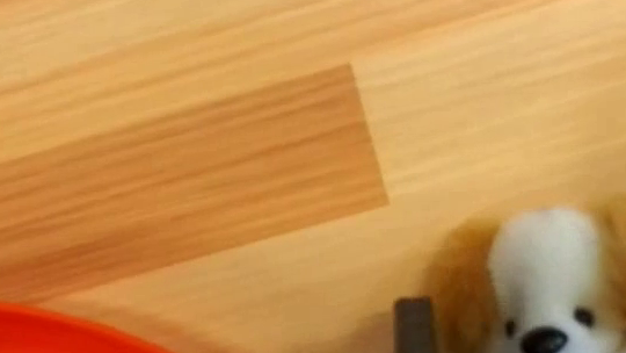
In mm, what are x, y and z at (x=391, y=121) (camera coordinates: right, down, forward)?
(16, -11, 176)

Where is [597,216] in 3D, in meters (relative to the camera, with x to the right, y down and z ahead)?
(0.059, 0.008, 0.170)

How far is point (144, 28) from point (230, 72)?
19 millimetres

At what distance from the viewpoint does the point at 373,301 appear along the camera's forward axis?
17.9 cm

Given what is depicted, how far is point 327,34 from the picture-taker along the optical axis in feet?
0.58

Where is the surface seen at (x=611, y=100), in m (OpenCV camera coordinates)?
(0.060, -0.016, 0.169)

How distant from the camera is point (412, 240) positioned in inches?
6.96

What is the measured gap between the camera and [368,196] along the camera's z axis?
0.582 feet

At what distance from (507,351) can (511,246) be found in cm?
2.1

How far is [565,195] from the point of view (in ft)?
0.56

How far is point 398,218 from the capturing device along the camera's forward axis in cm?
17.7

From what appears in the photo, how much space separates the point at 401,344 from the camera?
141mm

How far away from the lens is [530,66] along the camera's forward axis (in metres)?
0.17

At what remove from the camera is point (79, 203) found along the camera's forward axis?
0.612 feet

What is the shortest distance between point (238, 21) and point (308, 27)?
0.01 m
